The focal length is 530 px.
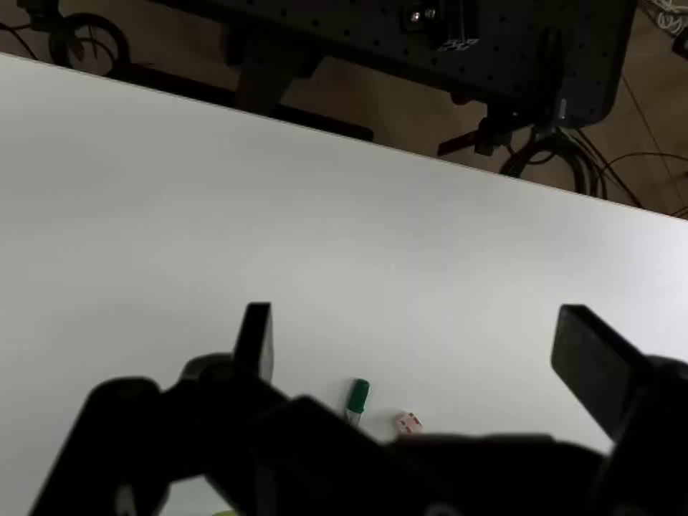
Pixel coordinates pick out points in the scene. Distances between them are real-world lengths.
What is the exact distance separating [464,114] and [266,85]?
3.421 ft

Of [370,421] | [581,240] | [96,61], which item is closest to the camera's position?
[370,421]

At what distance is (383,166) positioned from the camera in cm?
56.3

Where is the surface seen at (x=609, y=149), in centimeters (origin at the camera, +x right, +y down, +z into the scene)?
(83.5, -34.3, 170.6)

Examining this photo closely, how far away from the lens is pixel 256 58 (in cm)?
58.6

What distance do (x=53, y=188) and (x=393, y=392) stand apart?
0.404m

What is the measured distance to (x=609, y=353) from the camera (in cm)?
13.4

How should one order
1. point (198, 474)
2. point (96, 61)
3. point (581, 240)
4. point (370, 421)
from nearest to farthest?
1. point (198, 474)
2. point (370, 421)
3. point (581, 240)
4. point (96, 61)

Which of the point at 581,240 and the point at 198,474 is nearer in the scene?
the point at 198,474

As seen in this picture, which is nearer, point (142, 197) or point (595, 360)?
point (595, 360)

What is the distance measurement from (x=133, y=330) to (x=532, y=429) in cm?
46.3

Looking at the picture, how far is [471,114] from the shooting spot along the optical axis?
1.554m

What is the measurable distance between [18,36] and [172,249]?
1.049 meters

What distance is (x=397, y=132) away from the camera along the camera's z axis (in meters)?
1.497

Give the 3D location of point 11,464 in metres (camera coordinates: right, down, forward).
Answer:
(-0.319, 0.198, 0.489)

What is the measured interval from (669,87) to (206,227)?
1787mm

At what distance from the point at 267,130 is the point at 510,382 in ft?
1.291

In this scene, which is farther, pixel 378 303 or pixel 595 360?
pixel 378 303

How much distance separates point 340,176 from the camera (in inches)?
21.70

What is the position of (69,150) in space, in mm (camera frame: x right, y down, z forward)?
(-258, -101, 482)

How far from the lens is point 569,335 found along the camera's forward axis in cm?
15.4

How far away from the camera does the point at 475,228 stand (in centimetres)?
59.5

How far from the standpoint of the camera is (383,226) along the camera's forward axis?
568mm
